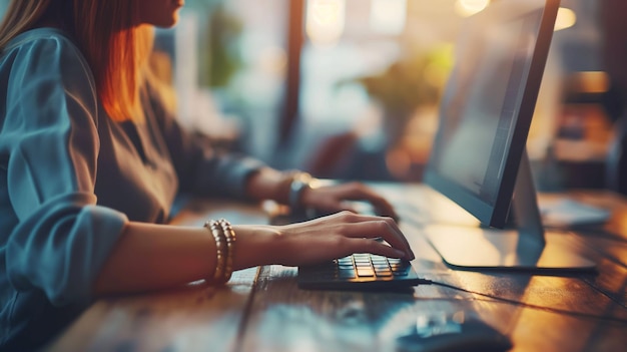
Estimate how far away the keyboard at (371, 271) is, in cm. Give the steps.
Edge pixels: (297, 280), (430, 280)
Actual size ≈ 17.8 cm
Size in the image = 430 - 297 = 133 px
Focal length ≈ 480 px
Depth = focal length · actual size / size in the image = 480 · 17.8 / 133 = 64.2 cm
